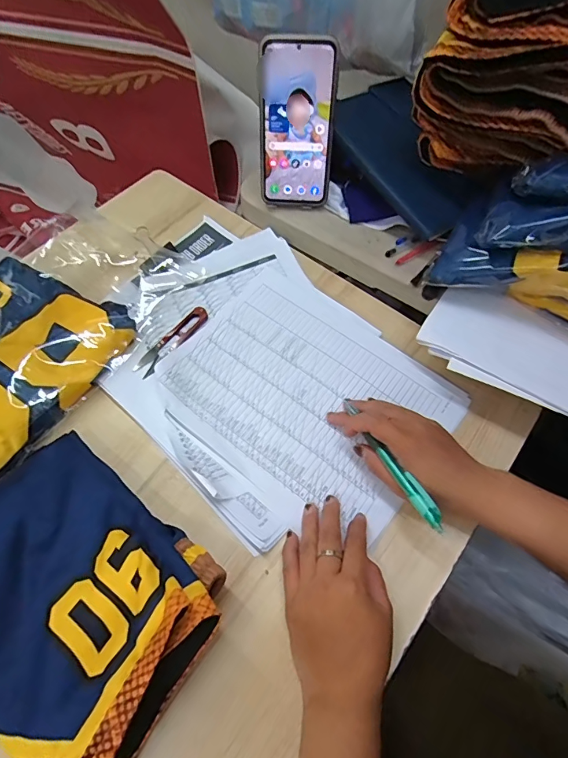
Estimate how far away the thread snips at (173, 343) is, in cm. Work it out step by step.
Opposite edges: (137, 370), (204, 308)
True size across the line of sight ≈ 10.3 cm
Size in the image = √((204 - 137)² + (370 - 308)²) = 91 px
Focal length ≈ 430 px
Distance from the camera = focal length × true size / size in the image = 430 × 10.3 / 91 = 48.7 cm
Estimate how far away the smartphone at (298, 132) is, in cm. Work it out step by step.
Opposite edges: (298, 36), (298, 206)
True size across the line of sight ≈ 19.3 cm
Size in the image = 206 - 36 = 170 px
Distance from the camera = focal length × true size / size in the image = 430 × 19.3 / 170 = 48.8 cm
